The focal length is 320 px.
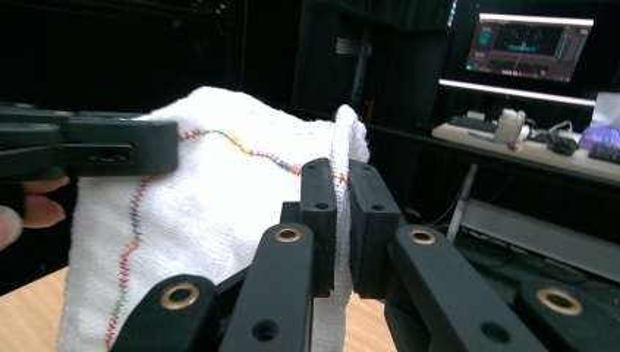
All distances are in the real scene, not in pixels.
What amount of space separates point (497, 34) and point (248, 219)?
153.7 centimetres

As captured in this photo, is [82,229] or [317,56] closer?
[82,229]

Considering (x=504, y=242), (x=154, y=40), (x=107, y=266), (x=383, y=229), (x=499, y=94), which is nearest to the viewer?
(x=383, y=229)

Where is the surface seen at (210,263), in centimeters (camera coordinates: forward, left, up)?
(13.6, 4.3, -3.7)

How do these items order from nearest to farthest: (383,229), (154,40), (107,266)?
1. (383,229)
2. (107,266)
3. (154,40)

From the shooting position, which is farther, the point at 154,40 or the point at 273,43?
the point at 273,43

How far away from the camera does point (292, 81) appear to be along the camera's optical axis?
1464 mm

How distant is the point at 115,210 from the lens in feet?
0.485

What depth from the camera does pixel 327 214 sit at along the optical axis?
3.06 inches

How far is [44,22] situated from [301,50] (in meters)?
0.855

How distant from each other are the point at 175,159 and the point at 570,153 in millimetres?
1260

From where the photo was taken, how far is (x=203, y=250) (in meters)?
0.138

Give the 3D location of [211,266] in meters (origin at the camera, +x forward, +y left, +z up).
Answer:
(0.136, 0.042, -0.038)

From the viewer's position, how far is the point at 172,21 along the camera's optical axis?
1.165m

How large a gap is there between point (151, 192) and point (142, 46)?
3.899 feet

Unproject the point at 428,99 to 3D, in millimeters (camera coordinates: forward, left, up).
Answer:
(1417, -529, 343)

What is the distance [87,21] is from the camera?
3.192 feet

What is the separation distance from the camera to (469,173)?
1459mm

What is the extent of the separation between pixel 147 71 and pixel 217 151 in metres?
1.190

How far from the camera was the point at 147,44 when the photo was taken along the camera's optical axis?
3.681 feet

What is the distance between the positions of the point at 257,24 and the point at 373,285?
1.438 m

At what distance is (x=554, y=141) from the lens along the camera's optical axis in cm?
109.3

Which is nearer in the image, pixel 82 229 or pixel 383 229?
pixel 383 229
